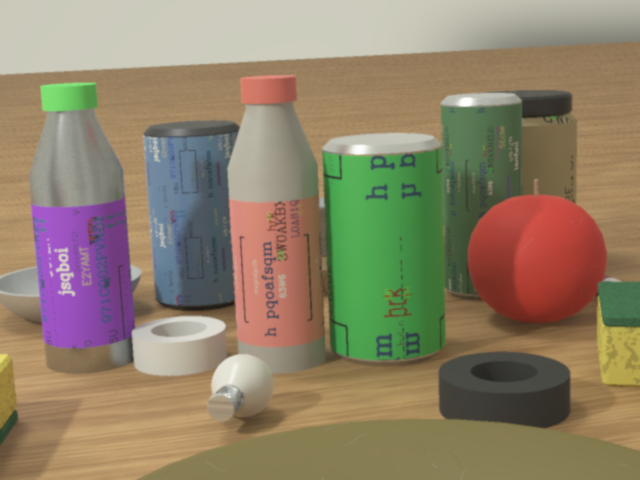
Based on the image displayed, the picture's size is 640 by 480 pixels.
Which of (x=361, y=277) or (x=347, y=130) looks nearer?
(x=361, y=277)

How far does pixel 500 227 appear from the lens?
2.130 ft

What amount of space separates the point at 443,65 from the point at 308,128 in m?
2.12

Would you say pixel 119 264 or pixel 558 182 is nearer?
pixel 119 264

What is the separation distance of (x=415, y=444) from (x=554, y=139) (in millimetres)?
384

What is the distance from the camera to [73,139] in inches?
23.44

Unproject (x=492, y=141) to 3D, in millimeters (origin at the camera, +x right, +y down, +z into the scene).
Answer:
(111, -63, 706)

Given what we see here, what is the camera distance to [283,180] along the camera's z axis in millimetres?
579

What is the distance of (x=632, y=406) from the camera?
0.53m

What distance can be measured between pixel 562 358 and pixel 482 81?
2431 millimetres

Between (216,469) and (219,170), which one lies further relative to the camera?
(219,170)

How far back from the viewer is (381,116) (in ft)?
6.81

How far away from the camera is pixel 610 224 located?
38.04 inches

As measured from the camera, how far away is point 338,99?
2.54m

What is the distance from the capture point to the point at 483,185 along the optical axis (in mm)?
711

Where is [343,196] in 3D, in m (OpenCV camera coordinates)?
(0.013, -0.023, 0.589)

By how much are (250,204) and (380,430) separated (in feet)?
0.56
